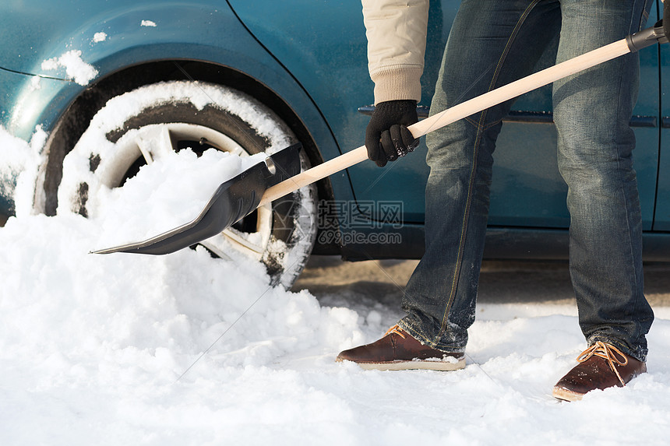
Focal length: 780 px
need width of the brown leather shoe located at (402, 355) 0.09m.
From where this photo was taken, how far away is the brown leather shoe located at (402, 355)? 1.83m.
For my lab report, what is the width of the black glove located at (391, 131)? 0.12m.
Give me the longest visible dimension of the car tire located at (199, 132). 0.62m.
What does the brown leather shoe located at (402, 355) measure lengthwise? 0.29m.
